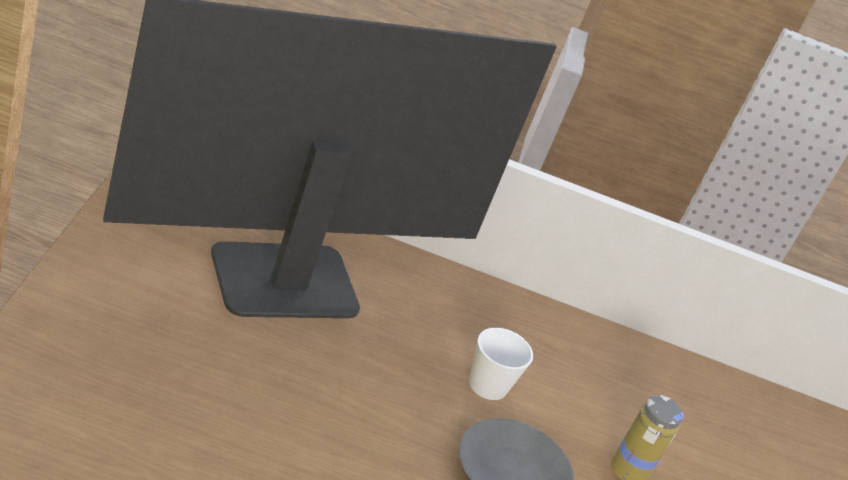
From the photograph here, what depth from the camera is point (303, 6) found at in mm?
4174

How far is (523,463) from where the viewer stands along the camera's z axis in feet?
6.053

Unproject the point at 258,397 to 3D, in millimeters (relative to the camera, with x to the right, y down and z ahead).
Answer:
(-235, 224, 1792)

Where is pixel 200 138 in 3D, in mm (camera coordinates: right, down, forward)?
(-314, -143, 1771)

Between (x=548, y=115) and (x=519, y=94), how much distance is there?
169.1 cm

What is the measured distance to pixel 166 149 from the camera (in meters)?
1.766

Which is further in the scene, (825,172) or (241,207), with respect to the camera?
(825,172)

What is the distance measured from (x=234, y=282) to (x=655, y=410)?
667 millimetres

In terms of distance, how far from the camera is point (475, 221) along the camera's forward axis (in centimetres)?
204.1

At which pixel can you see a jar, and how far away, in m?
(647, 439), 1.826 m

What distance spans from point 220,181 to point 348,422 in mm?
395

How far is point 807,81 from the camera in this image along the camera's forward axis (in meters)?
3.167

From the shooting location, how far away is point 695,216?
3441 millimetres

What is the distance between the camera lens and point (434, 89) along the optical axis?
1.838 metres

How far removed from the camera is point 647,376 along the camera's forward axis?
6.895 ft

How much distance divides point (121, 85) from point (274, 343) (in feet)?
5.940

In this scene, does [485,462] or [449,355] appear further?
[449,355]
